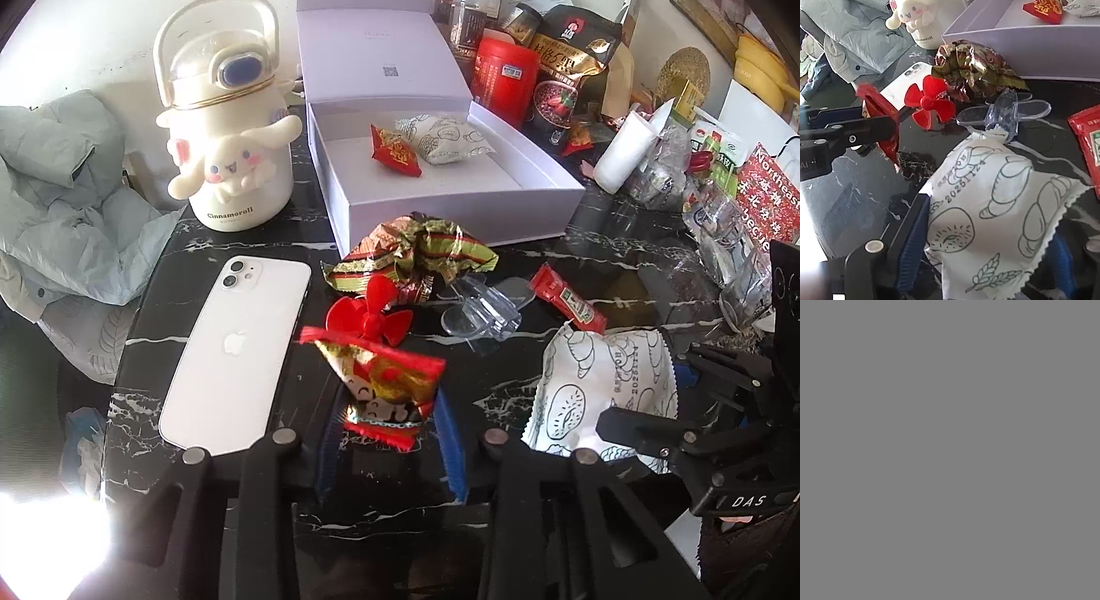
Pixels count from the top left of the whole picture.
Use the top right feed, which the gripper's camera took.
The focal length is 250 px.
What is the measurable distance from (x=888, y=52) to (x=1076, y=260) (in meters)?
0.81

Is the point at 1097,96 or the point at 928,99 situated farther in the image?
the point at 928,99

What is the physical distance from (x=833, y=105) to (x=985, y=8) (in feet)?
2.42

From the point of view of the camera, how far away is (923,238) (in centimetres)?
10.2

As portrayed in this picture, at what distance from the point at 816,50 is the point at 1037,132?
6.720 ft

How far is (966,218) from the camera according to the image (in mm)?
104

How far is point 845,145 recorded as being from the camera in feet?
0.50

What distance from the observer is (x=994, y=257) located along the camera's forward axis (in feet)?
0.32

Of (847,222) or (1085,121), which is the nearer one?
(1085,121)

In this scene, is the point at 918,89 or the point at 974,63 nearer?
the point at 974,63

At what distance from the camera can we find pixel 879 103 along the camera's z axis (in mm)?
194

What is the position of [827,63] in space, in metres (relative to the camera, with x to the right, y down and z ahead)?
(-0.529, -0.350, 0.903)

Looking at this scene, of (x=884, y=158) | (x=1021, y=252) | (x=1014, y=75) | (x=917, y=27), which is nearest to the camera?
(x=1021, y=252)

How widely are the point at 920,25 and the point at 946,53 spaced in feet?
0.37

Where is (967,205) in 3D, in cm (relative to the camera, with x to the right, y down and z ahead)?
(0.7, 2.4, 10.5)

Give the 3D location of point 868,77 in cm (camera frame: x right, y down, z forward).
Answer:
(-29.9, -25.5, 82.8)

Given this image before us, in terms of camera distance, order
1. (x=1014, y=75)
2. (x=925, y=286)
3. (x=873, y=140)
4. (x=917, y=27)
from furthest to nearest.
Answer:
(x=917, y=27) > (x=1014, y=75) > (x=873, y=140) > (x=925, y=286)

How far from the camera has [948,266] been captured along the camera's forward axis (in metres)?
0.10

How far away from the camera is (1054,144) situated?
179 millimetres

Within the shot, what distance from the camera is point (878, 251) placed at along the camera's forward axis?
0.257ft

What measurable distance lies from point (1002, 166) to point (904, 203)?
126mm

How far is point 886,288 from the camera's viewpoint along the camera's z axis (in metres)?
0.07

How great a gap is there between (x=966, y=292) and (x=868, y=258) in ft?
0.16
